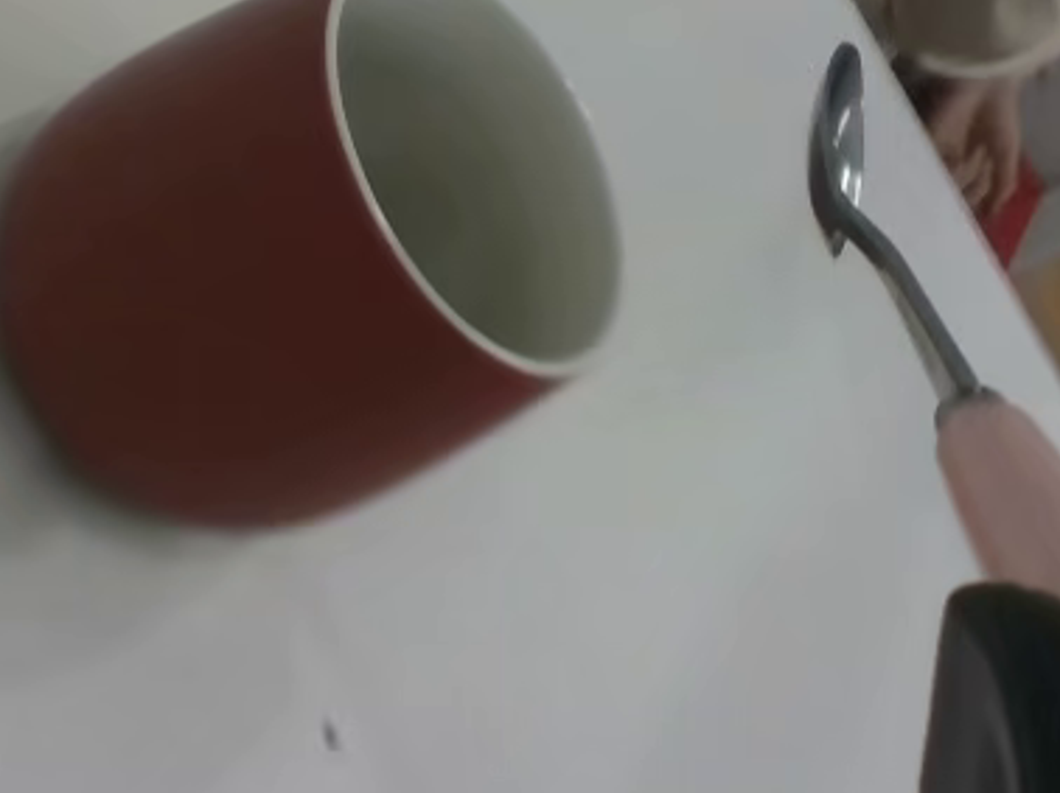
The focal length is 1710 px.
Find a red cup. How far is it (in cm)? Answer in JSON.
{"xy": [253, 290], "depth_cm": 27.0}
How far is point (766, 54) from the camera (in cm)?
67.1
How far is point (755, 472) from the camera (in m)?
0.524
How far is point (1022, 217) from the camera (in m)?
1.492
